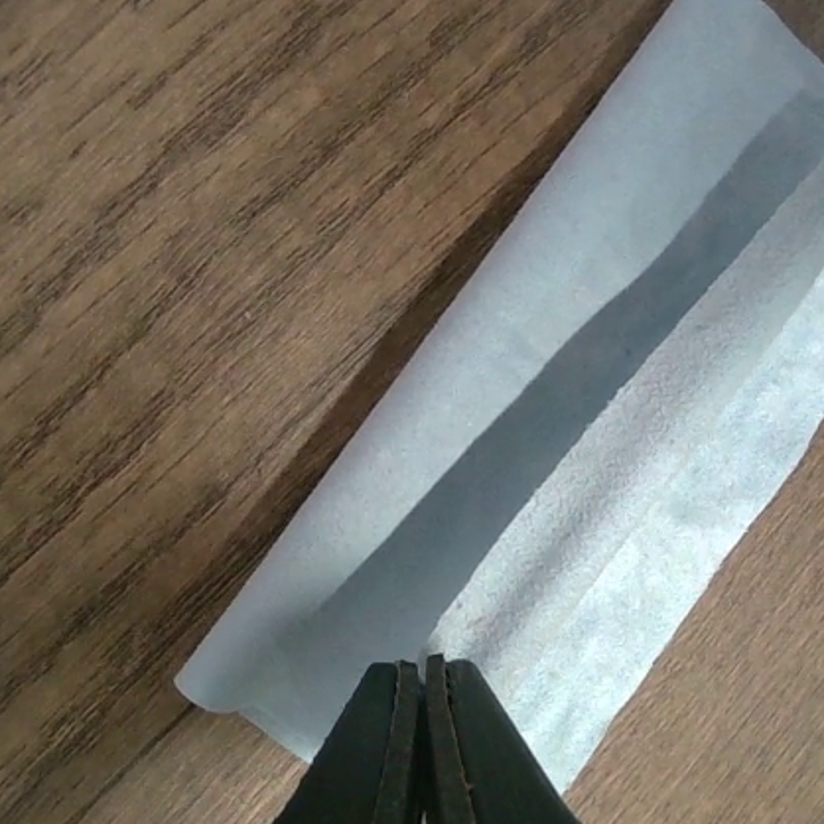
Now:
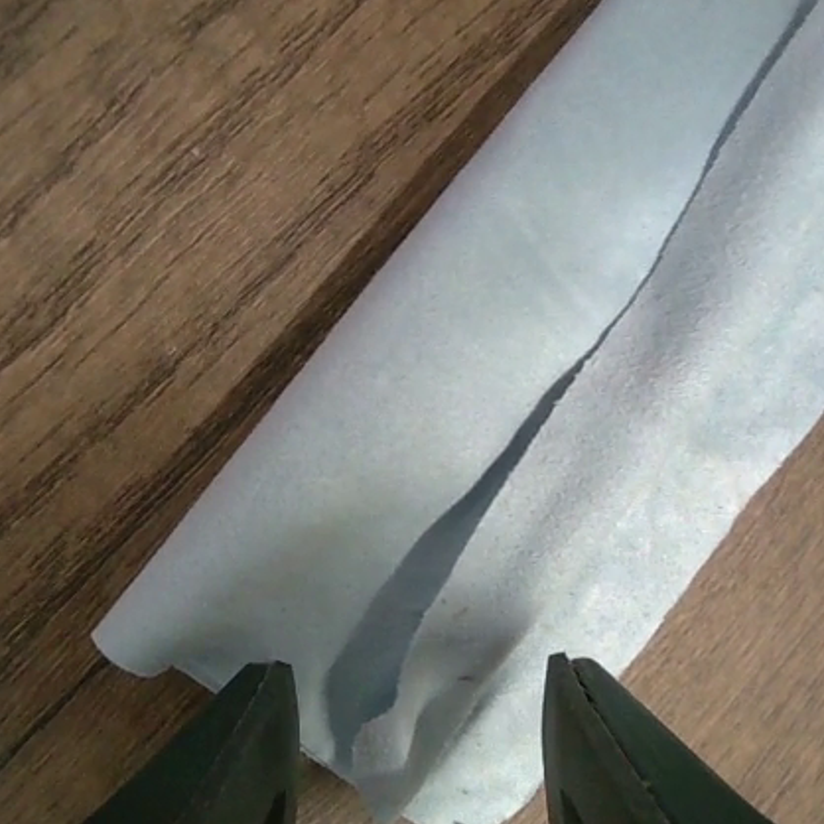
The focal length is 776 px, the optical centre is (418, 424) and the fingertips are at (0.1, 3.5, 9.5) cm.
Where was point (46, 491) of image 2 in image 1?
[118, 594]
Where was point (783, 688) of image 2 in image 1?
[736, 755]
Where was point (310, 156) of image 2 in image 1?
[340, 316]
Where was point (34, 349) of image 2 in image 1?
[113, 477]
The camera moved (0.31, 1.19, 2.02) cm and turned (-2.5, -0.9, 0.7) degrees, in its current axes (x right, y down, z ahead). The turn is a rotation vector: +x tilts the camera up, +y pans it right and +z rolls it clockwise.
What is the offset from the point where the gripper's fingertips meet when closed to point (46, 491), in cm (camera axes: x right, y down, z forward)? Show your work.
Same point in image 1: (118, 594)
Lens distortion: small
With the camera's turn undone = (118, 594) rotated by (2.5, 0.9, -0.7) degrees = (136, 561)
Shift in x = 136 - 46 = 90 px
Pixels from centre = 136 - 418 = -282 px
Depth = (focal length * move right - pixels from centre * move ahead) / shift = (776 * 0.31 - (-282) * 2.02) / 90 = (240.56 - (-569.64)) / 90 = 810.2 / 90 = 9.0 cm
Right of the camera = (x - centre x) * depth / focal length = (46 - 418) * 9.0 / 776 = -4.3 cm
Down from the camera = (y - centre y) * depth / focal length = (491 - 424) * 9.0 / 776 = 0.8 cm
Offset = (right, down, depth) - fingertips = (-4.3, 0.8, 9.0) - (0.1, 3.5, 9.5) = (-4.4, -2.7, -0.5) cm
If I closed now, would that point be between the fingertips? no
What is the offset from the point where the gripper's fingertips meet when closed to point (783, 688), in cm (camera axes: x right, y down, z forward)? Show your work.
Same point in image 1: (736, 755)
Lens distortion: small
With the camera's turn undone = (736, 755) rotated by (2.5, 0.9, -0.7) degrees = (748, 714)
Shift in x = 748 - 783 = -35 px
Pixels from centre = 748 - 418 = 330 px
Depth = (focal length * move right - pixels from centre * move ahead) / shift = (776 * 0.31 - 330 * 2.02) / (-35) = (240.56 - 666.6) / (-35) = -426.04 / (-35) = 12.2 cm
Right of the camera = (x - centre x) * depth / focal length = (783 - 418) * 12.2 / 776 = 5.7 cm
Down from the camera = (y - centre y) * depth / focal length = (688 - 424) * 12.2 / 776 = 4.2 cm
Offset = (right, down, depth) - fingertips = (5.7, 4.2, 12.2) - (0.1, 3.5, 9.5) = (5.6, 0.7, 2.7) cm
If I closed now, would that point be between the fingertips? no
